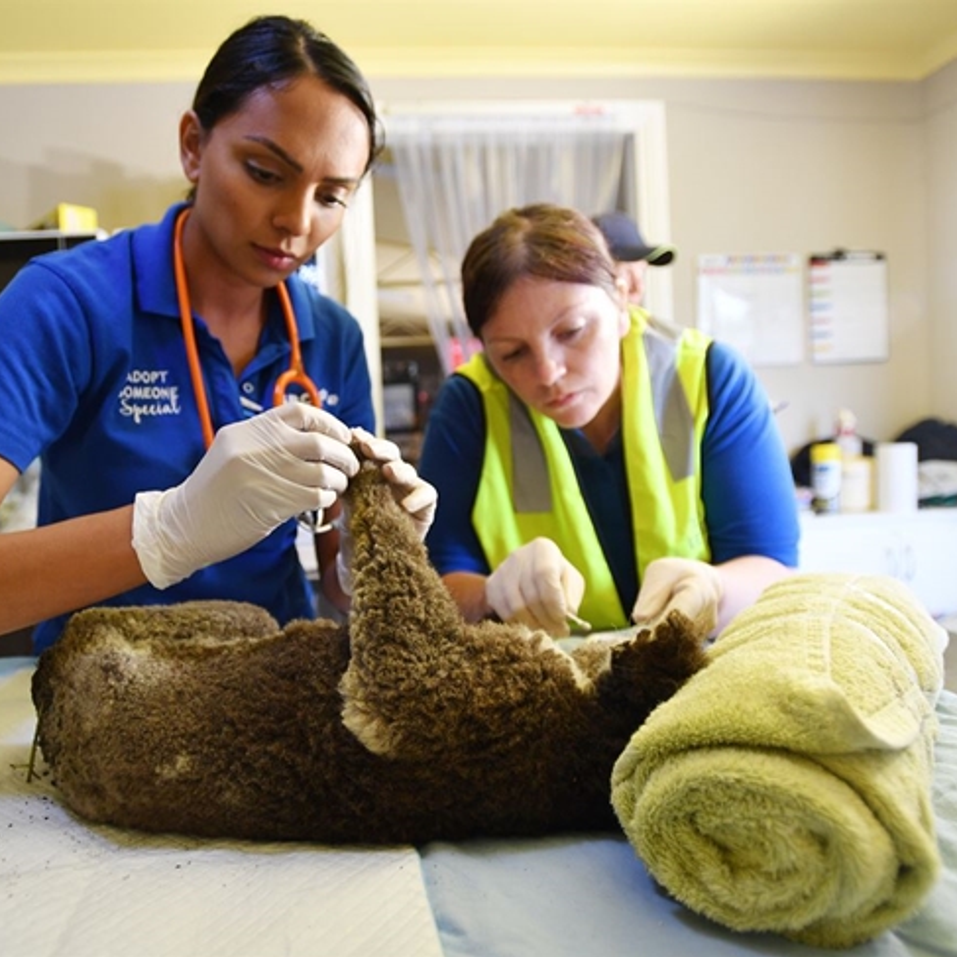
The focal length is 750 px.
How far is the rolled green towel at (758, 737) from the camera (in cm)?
43.0
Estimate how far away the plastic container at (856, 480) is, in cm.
264.5
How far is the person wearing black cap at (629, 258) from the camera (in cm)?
165.3
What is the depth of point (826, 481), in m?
2.63
